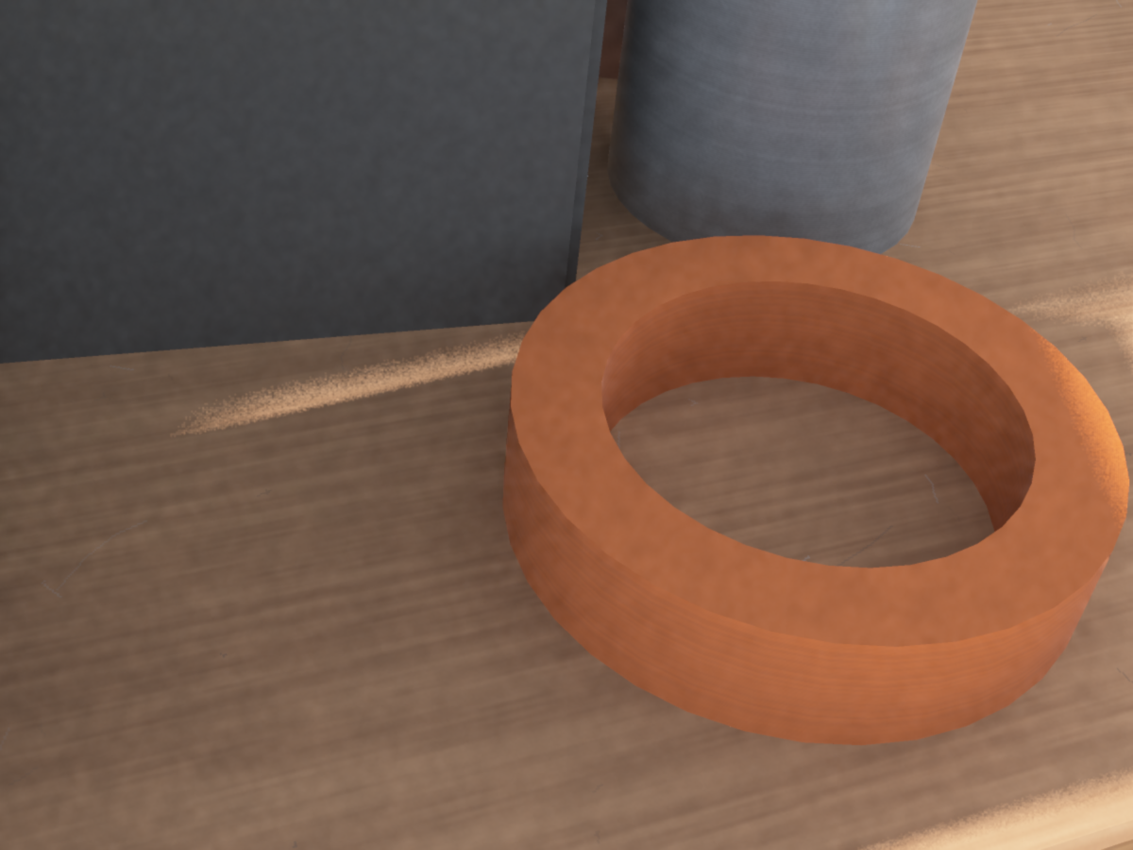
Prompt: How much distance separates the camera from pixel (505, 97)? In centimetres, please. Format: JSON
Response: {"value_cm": 26.9}

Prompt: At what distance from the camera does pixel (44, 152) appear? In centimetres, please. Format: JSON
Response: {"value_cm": 25.4}

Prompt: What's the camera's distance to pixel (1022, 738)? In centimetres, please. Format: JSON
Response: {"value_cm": 23.3}

